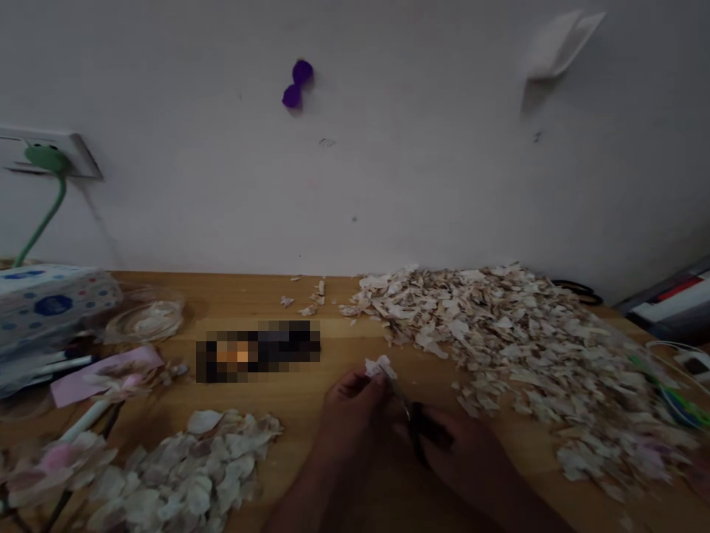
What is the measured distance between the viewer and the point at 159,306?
37.2 centimetres

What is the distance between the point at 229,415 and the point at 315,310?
22.4cm

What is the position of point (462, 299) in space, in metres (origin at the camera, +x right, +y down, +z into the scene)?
(0.217, 0.090, 0.491)

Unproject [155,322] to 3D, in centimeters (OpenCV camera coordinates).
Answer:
(-31.9, 11.8, 35.8)

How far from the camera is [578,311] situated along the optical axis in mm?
487

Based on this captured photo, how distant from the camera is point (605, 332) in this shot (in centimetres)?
44.9

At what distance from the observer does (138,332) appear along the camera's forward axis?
13.50 inches

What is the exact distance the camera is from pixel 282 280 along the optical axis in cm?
51.5

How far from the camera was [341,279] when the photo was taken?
540 mm

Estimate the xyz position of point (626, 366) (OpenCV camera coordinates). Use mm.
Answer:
(453, 222, 420)

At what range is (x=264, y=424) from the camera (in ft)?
0.89

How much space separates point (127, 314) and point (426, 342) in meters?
0.49

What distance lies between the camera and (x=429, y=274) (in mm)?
569

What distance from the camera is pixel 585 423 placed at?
13.14 inches
